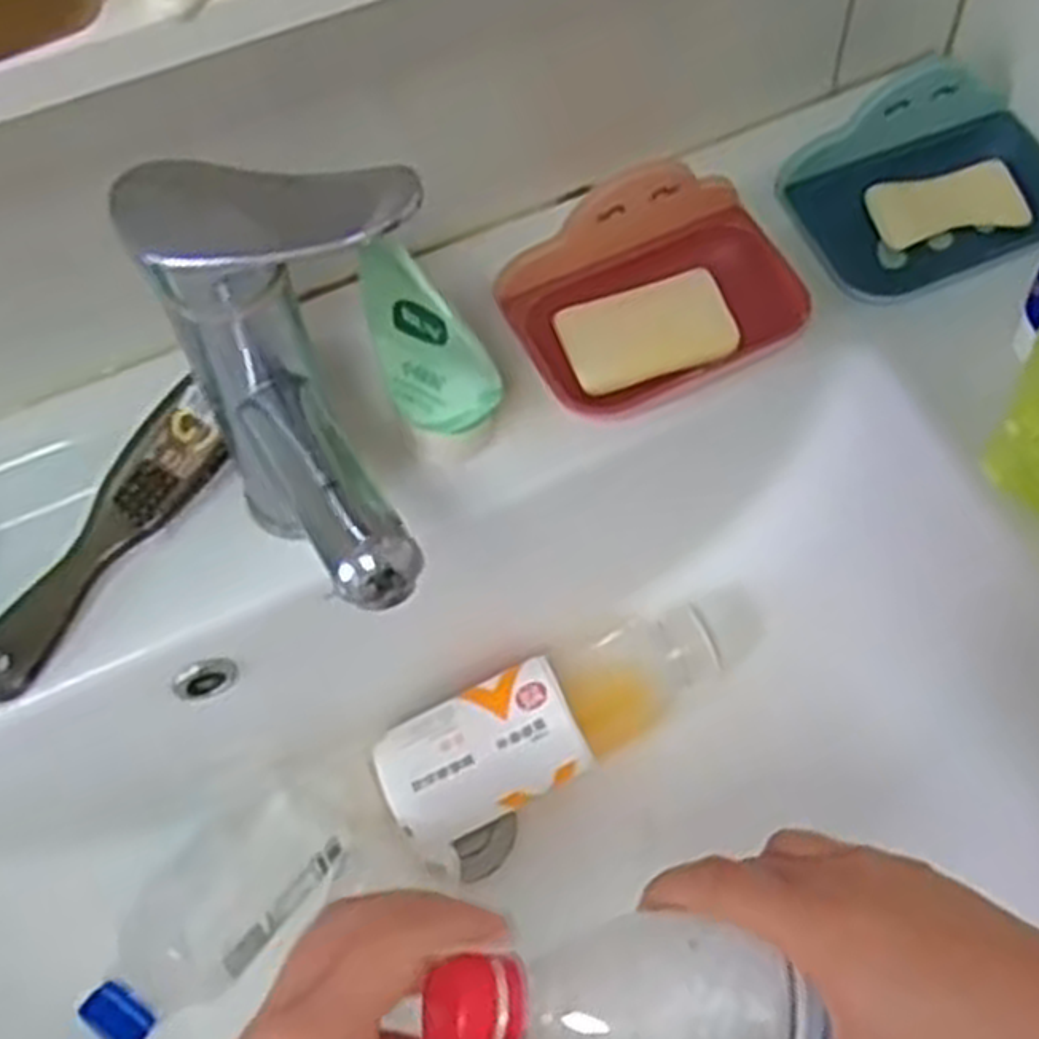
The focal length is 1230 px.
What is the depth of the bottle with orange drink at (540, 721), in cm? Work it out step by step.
Edges: (385, 802), (750, 613)
Real span ~ 21.7 cm
Span in pixels = sqrt((750 - 385)**2 + (802 - 613)**2) = 411 px
Distance = focal length * real span / span in pixels = 1230 * 21.7 / 411 = 64.9 cm
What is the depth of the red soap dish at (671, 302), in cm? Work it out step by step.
Edges: (532, 363), (757, 223)
Real span ~ 12.2 cm
Span in pixels = sqrt((757 - 532)**2 + (363 - 223)**2) = 265 px
Distance = focal length * real span / span in pixels = 1230 * 12.2 / 265 = 56.6 cm
